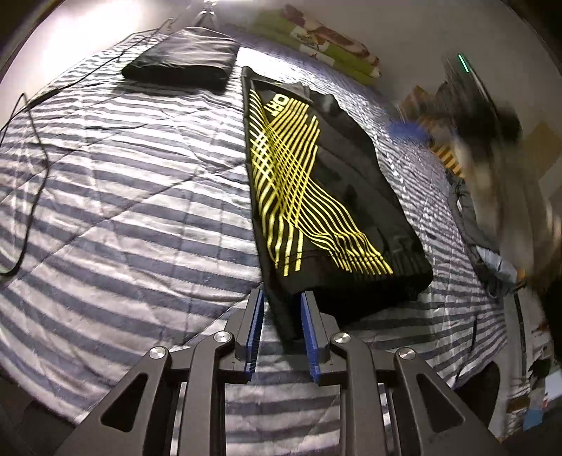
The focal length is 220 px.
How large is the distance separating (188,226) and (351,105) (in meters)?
0.633

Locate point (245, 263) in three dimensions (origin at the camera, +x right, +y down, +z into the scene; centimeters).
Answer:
(-2.9, 1.9, 16.7)

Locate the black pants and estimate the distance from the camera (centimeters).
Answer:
(337, 196), 24.6 centimeters

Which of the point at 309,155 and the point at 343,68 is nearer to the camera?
the point at 309,155

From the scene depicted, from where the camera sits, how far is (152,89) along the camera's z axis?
22.9 centimetres

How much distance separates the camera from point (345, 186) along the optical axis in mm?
265

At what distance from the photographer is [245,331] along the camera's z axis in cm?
8.3

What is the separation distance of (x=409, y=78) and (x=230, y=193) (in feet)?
6.694

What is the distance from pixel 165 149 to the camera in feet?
0.621

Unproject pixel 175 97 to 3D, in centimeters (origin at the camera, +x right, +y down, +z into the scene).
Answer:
(-15.6, -20.7, 23.9)

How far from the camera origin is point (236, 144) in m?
0.237

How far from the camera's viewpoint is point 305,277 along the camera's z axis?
0.496ft

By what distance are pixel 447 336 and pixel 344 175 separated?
285 millimetres

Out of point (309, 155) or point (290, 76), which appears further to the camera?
point (290, 76)

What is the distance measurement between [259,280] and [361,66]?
5.529 feet

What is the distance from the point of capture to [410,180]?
43.7 centimetres

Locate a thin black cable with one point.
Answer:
(47, 164)

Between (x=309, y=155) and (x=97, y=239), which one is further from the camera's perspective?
(x=309, y=155)

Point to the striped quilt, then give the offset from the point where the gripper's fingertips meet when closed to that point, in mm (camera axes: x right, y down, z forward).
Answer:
(123,196), offset (-134, -71, 15)

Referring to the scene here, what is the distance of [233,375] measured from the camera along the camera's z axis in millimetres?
67
